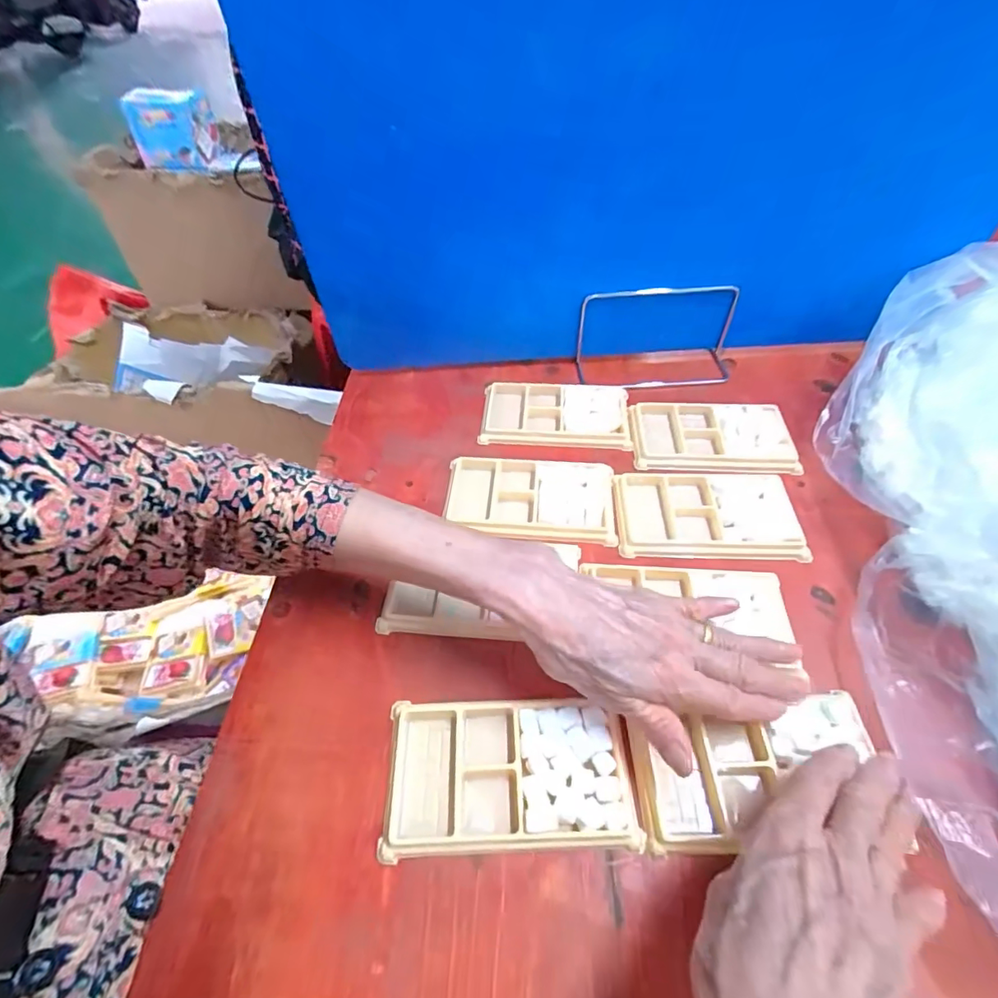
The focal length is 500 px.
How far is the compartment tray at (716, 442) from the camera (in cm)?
44.6
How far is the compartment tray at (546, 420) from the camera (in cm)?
47.1
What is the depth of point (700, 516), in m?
0.390
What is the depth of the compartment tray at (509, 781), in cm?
28.3
